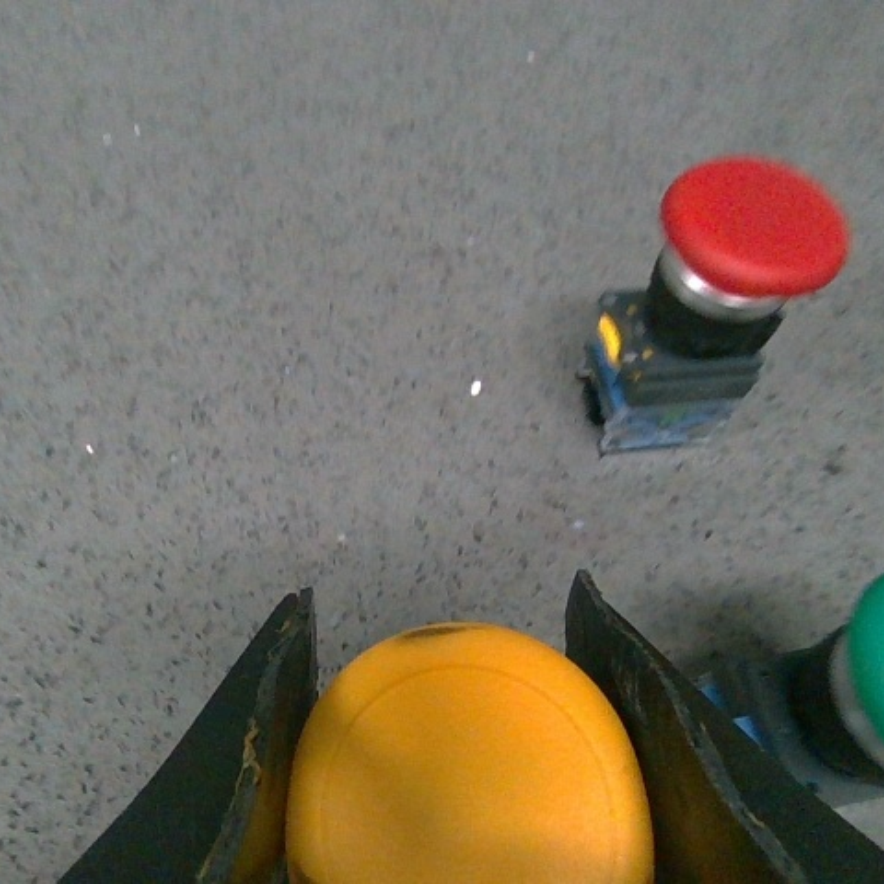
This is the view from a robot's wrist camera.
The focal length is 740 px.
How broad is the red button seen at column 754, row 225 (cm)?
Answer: Around 4 cm across.
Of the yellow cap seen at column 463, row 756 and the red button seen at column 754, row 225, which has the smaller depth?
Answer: The yellow cap is closest.
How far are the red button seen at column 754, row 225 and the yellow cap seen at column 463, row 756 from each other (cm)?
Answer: My estimate is 13 cm.
